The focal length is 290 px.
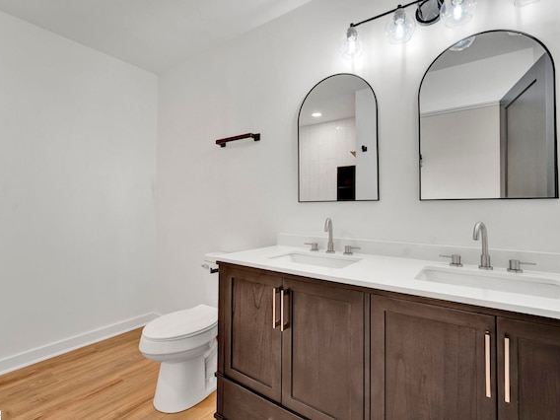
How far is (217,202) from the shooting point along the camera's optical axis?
7.99 ft

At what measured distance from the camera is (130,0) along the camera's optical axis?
6.32ft

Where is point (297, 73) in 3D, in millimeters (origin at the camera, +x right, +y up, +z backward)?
(120, 928, -1950)

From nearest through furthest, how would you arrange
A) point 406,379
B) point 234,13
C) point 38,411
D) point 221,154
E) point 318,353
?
point 406,379 → point 318,353 → point 38,411 → point 234,13 → point 221,154

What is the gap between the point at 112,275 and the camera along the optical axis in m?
2.68

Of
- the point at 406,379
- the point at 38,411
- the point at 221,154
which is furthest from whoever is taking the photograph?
the point at 221,154

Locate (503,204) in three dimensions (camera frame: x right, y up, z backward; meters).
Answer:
(1.02, 0.02, -1.28)

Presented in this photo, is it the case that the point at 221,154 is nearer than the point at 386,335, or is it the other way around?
the point at 386,335

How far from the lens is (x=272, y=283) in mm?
1328

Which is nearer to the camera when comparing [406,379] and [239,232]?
[406,379]

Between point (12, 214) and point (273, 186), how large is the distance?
1.91 metres

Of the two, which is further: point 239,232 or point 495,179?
point 239,232

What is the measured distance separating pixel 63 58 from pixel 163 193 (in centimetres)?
133

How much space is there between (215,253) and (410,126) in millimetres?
1652

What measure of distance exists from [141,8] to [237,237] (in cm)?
174

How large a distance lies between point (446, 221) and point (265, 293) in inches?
37.8

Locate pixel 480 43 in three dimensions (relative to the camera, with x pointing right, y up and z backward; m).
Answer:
(0.94, 0.78, -1.32)

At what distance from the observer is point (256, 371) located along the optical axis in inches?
54.5

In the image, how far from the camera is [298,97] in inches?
76.6

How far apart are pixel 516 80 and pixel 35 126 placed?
308 centimetres

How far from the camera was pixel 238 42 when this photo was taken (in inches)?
90.2

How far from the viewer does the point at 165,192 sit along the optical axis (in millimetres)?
2929

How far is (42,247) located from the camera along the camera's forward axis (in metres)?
2.28
